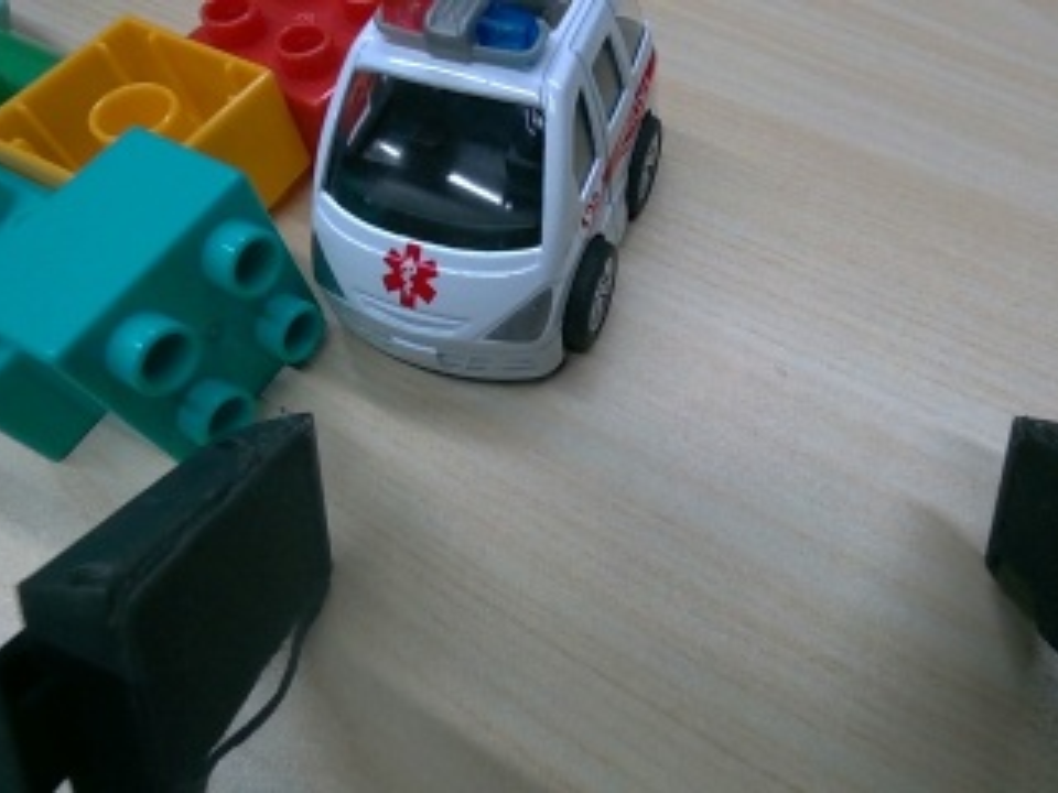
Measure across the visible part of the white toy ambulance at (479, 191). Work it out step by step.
Physical size ~ 5.3 cm
Edges: (315, 191), (649, 191)
Size in pixels = 649 - 315 = 334 px
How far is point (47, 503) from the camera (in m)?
0.10
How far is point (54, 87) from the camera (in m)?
0.11
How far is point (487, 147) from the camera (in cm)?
9.4
